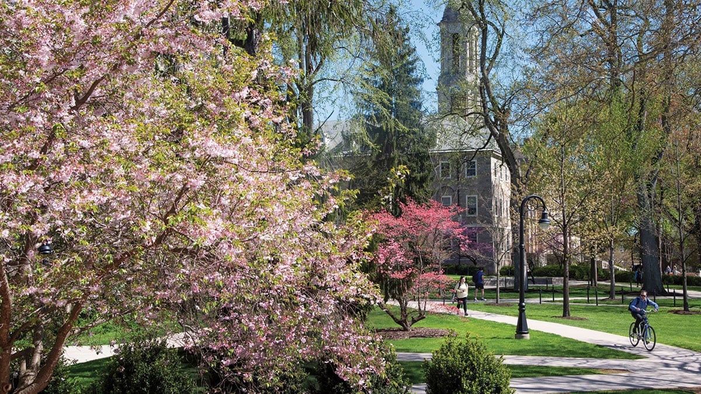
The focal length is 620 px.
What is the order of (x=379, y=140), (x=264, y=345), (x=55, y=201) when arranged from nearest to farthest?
1. (x=55, y=201)
2. (x=264, y=345)
3. (x=379, y=140)

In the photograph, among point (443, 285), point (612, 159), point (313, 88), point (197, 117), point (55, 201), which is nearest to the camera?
point (55, 201)

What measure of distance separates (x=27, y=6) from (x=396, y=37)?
35.4 feet

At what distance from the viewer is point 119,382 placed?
9016mm

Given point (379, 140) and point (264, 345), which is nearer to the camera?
point (264, 345)

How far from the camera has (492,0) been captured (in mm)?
29641

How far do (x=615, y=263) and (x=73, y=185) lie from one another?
4997cm

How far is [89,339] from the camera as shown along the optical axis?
33.3 ft

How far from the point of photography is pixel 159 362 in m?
8.87

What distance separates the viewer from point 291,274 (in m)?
5.95

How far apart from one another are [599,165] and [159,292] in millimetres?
27510

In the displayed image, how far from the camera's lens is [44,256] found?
5984 mm

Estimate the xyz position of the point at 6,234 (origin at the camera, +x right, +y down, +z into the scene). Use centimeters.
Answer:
(-227, 25, 407)

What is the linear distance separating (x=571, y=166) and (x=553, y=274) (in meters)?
22.6

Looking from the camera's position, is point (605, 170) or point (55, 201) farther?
point (605, 170)

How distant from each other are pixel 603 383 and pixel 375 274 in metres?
5.93

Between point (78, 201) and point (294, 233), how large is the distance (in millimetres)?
1855

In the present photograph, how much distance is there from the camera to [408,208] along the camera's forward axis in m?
21.5

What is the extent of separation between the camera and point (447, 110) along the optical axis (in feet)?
119

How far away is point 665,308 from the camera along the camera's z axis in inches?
1058

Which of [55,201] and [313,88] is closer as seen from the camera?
[55,201]

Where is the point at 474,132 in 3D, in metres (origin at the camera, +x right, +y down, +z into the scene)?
(6.99, -3.67, 34.88)

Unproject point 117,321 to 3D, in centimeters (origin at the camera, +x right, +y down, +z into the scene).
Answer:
(-241, 129, 638)
